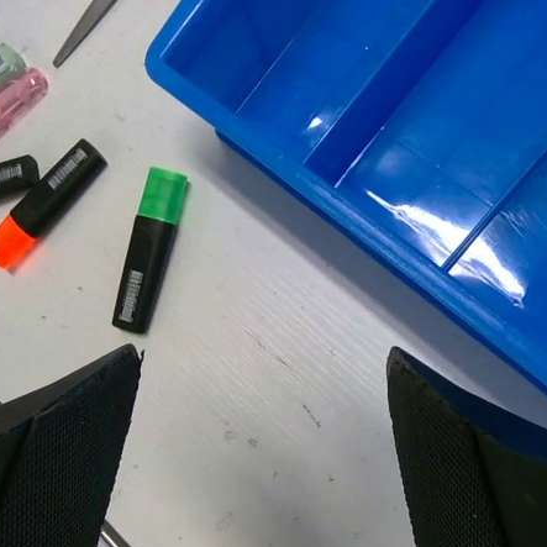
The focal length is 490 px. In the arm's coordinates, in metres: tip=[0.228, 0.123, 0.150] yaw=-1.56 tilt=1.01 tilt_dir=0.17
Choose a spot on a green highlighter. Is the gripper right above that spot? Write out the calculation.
Green highlighter: at (3, 64)
Where the gripper would land: (330, 355)
Offset right in the picture ≈ -0.232 m
Offset up in the picture ≈ 0.205 m
Picture right, in the arm's axes = (cos(yaw), sin(yaw)) = (cos(-1.56), sin(-1.56)) = (0.011, -1.000)
Picture up, in the arm's axes = (-sin(yaw), cos(yaw)) = (1.000, 0.011)
Move = offset right × picture right + offset up × picture up = -0.232 × (0.011, -1.000) + 0.205 × (1.000, 0.011) = (0.202, 0.234) m
Goal = tip + move = (0.228, 0.123) + (0.202, 0.234) = (0.430, 0.357) m
Distance to move = √(0.202² + 0.234²) = 0.309 m
Lined up (within 0.02 m)? 0.309 ≥ 0.02, so no
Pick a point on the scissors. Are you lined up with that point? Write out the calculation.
Scissors: at (85, 27)
Where the gripper would land: (330, 355)
Offset right in the picture ≈ -0.173 m
Offset up in the picture ≈ 0.230 m
Picture right, in the arm's axes = (cos(yaw), sin(yaw)) = (cos(-1.56), sin(-1.56)) = (0.011, -1.000)
Picture up, in the arm's axes = (-sin(yaw), cos(yaw)) = (1.000, 0.011)
Move = offset right × picture right + offset up × picture up = -0.173 × (0.011, -1.000) + 0.230 × (1.000, 0.011) = (0.228, 0.176) m
Goal = tip + move = (0.228, 0.123) + (0.228, 0.176) = (0.456, 0.299) m
Distance to move = √(0.228² + 0.176²) = 0.288 m
Lined up (within 0.02 m)? 0.288 ≥ 0.02, so no
